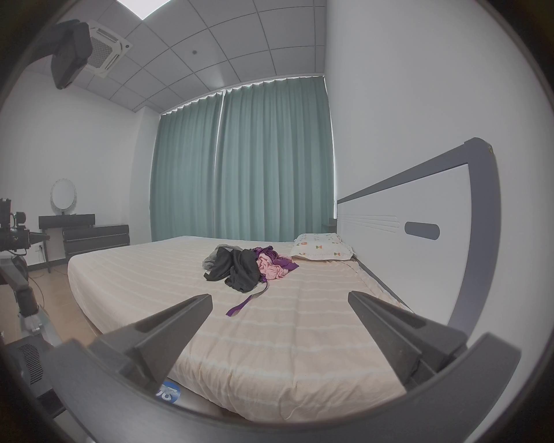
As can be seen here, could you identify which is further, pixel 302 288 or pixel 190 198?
pixel 190 198

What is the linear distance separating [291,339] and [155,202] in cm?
325.0

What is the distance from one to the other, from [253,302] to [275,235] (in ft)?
4.993

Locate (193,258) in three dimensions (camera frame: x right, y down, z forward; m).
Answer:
(-0.570, 0.254, 0.936)

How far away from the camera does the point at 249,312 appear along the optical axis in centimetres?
42.1

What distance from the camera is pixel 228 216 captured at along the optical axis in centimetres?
210.8

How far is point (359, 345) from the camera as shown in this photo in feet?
0.856

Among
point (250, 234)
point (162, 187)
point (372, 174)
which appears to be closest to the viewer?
point (372, 174)

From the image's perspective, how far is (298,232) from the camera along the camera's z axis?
6.412 feet

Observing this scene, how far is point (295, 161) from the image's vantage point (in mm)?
1890

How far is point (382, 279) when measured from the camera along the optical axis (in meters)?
0.518

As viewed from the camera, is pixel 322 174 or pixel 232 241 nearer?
pixel 232 241

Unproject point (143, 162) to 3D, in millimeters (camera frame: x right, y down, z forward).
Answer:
(-2565, -1144, 2159)

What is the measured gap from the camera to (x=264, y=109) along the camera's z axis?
1909 millimetres

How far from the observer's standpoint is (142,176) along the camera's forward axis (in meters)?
2.197

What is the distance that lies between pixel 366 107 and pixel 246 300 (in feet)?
3.595

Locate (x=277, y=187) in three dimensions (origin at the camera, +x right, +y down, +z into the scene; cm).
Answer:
(1.7, -45.9, 195.4)

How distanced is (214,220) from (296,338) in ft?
6.928

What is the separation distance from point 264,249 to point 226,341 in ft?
1.735

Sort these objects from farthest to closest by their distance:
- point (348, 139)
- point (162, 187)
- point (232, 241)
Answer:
point (162, 187) → point (232, 241) → point (348, 139)

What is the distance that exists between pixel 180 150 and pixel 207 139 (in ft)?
1.997

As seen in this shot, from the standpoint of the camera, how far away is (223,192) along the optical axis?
2.102m

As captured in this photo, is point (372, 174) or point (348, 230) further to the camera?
point (348, 230)
